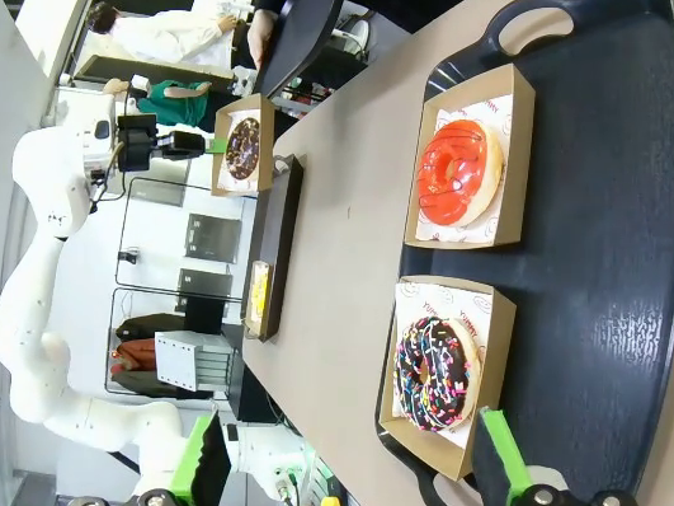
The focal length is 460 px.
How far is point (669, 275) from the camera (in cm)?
21.3
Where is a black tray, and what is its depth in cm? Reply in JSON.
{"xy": [593, 277], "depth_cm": 26.6}
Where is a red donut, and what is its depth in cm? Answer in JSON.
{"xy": [462, 158], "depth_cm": 36.5}
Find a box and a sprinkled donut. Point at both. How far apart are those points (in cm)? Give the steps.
Box: at (499, 228), depth ≈ 32.3 cm
Sprinkled donut: at (437, 368), depth ≈ 35.0 cm
Offset in the image plane ≈ 11.4 cm
Depth offset = 35.0 - 32.3 = 2.7 cm
Total distance = √(offset in the image plane² + depth offset²) = √(11.4² + 2.7²) = 11.7 cm
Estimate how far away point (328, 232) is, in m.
0.724
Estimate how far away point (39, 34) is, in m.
3.339
